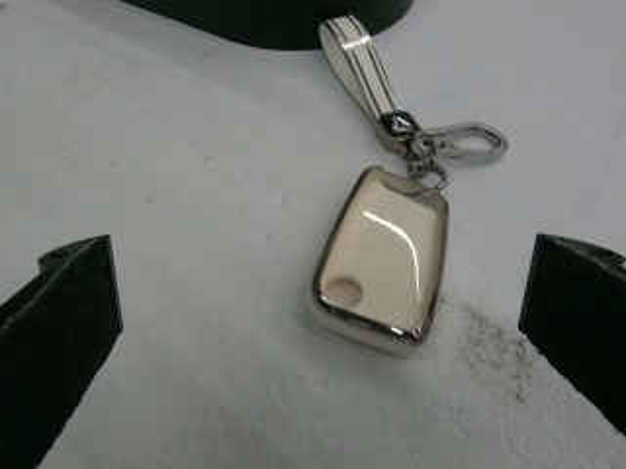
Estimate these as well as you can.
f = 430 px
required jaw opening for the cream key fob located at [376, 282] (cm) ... 3.9
